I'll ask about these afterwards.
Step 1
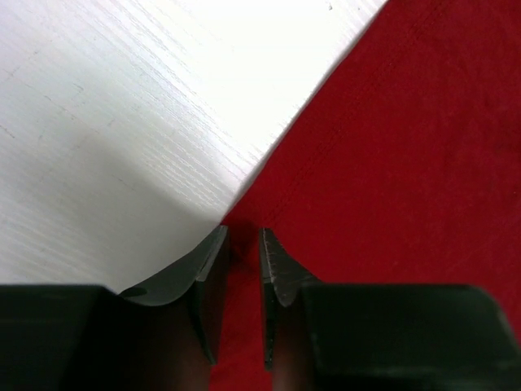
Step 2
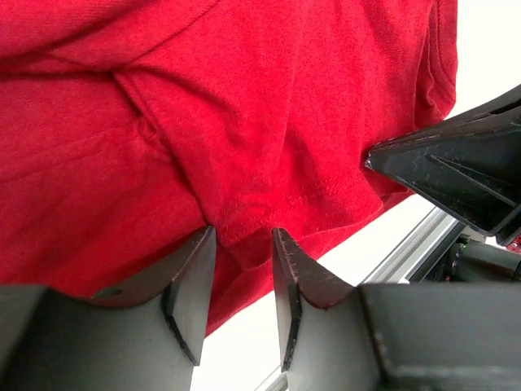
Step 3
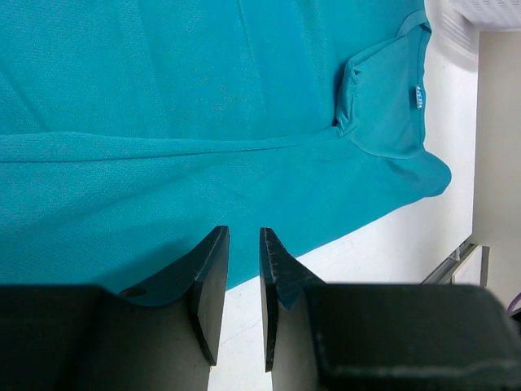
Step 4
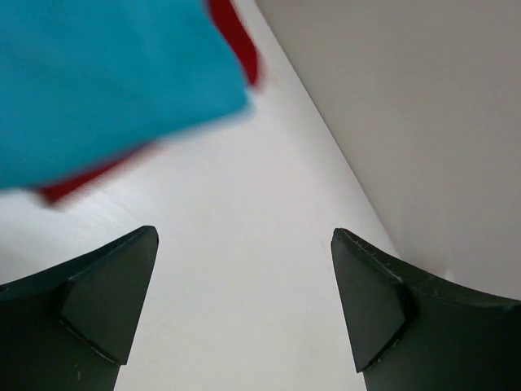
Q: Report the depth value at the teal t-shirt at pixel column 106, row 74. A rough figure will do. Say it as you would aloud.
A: twenty-five centimetres
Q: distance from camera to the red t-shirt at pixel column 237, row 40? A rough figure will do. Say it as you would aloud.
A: thirty-six centimetres
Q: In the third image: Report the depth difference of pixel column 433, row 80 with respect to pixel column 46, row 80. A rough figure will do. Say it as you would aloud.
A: thirty centimetres
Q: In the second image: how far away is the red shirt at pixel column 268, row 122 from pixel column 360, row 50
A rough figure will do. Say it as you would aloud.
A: eight centimetres
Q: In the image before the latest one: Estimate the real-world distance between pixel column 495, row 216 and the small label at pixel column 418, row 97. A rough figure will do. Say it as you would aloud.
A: forty-two centimetres
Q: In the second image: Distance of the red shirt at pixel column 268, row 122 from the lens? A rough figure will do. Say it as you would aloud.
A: fourteen centimetres
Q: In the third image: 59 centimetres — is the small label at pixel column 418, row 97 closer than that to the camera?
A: yep
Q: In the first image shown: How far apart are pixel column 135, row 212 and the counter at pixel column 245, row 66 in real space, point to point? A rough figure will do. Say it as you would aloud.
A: eight centimetres
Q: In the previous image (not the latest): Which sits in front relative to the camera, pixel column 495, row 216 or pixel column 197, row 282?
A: pixel column 197, row 282
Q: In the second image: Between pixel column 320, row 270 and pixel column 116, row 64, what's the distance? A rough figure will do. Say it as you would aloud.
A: nine centimetres
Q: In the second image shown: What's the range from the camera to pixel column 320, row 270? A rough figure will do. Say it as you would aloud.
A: nine centimetres
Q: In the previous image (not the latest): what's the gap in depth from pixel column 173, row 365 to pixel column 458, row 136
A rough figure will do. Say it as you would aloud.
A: forty-five centimetres
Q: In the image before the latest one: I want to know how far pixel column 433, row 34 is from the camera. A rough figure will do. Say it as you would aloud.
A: forty-one centimetres
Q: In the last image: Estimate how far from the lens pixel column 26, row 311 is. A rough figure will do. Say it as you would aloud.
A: seven centimetres
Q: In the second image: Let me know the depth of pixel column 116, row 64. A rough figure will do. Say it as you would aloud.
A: eleven centimetres
